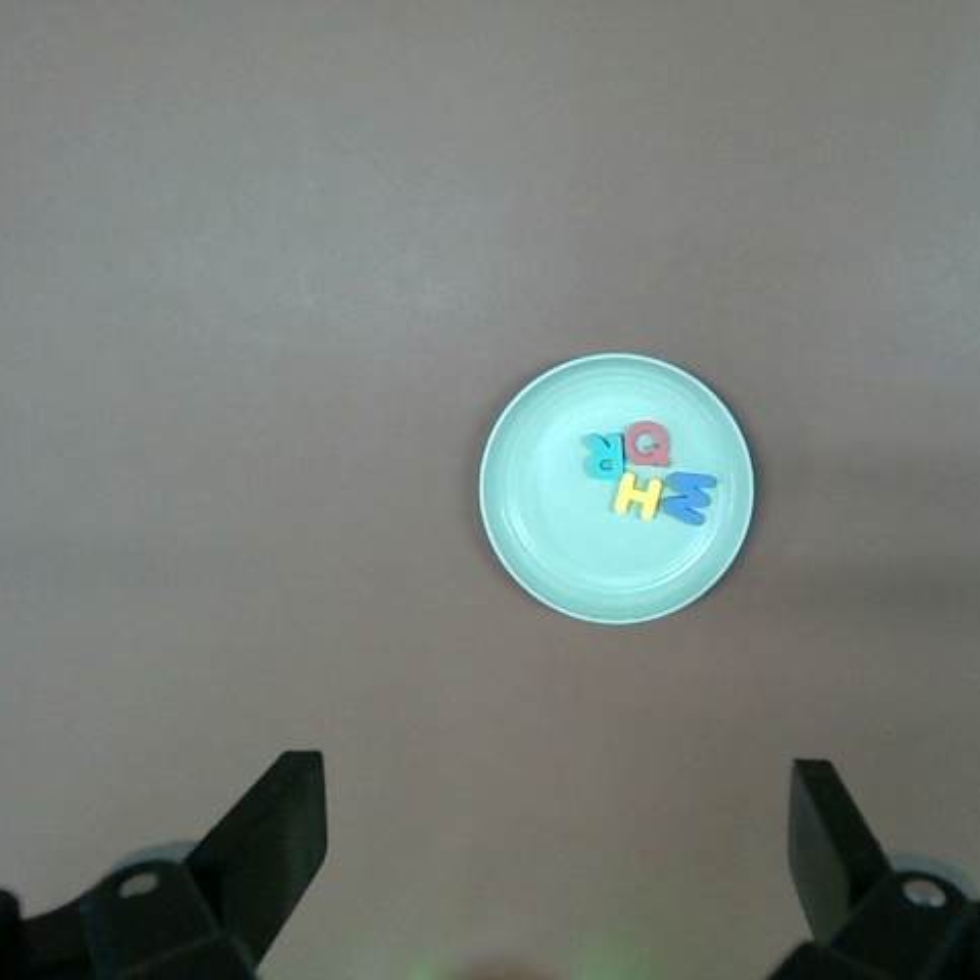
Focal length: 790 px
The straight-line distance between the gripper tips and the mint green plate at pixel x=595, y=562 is 44.3 centimetres.
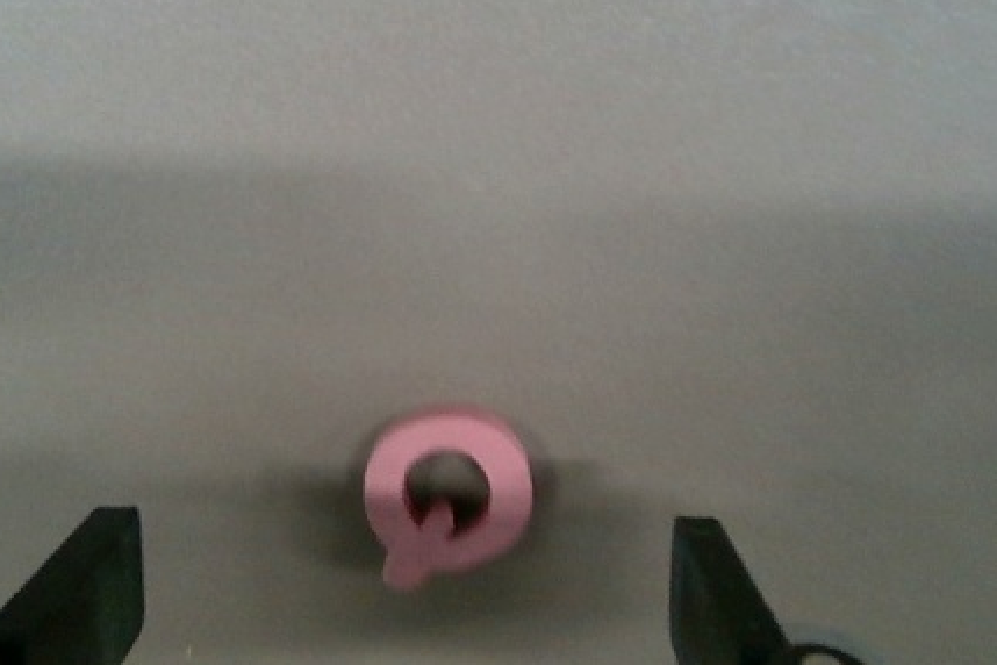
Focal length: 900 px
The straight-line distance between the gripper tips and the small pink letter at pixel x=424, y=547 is 1.0 centimetres.
